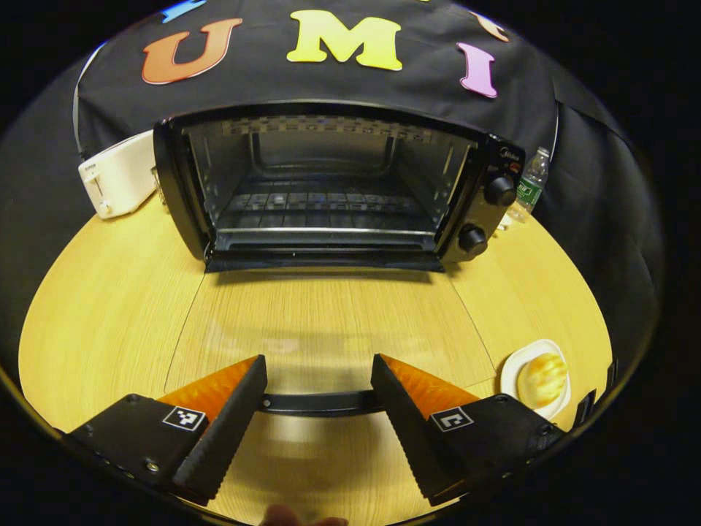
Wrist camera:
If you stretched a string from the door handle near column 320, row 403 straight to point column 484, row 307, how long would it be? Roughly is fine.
21 centimetres

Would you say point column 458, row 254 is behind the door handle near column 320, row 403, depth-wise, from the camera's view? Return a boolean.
true

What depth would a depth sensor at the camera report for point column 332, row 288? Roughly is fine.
22 centimetres

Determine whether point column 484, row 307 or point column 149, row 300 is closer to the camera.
point column 149, row 300

